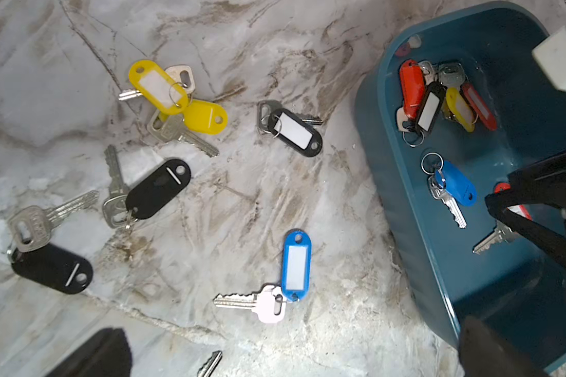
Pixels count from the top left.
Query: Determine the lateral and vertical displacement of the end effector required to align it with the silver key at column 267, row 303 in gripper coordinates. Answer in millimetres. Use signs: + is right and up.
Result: -20, -123
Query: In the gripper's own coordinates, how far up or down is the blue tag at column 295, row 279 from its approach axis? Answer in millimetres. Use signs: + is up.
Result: -112
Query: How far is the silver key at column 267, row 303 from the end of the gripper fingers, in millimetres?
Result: 172
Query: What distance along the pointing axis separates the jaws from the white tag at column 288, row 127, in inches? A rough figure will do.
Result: 7
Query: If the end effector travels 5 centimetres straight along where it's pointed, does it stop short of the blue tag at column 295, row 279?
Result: Yes.
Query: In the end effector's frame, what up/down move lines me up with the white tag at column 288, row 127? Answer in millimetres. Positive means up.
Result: -21
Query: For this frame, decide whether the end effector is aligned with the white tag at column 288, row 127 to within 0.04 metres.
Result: Yes.
